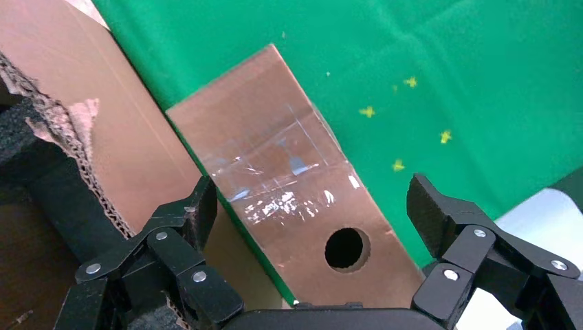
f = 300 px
Roughly how far is the spot at pixel (474, 190) from the spot at pixel (562, 81) in the actual scene in centimeters? Number only.
18.2
Roughly how far is the spot at pixel (313, 82) from the spot at pixel (207, 42) in the actual scene in centimeters? Number only.
13.3
Roughly how far is the spot at pixel (533, 103) from the spot at pixel (458, 274) in the actual scene in centimeters? Number only.
43.2
Estimate how far from the lens the spot at pixel (207, 42) is. Answer in centimeters. Number only.
34.9
Please compare the spot at pixel (313, 82) and the spot at pixel (458, 274) and say which is nearer to the camera.
spot at pixel (458, 274)
Under 20cm from the camera, the spot at pixel (474, 190)? (Y/N)
N
The spot at pixel (562, 81) — depth in centimeters? Number only.
39.4
What's the distance from my viewpoint to the spot at pixel (533, 103) in centimeters? Number only.
39.5
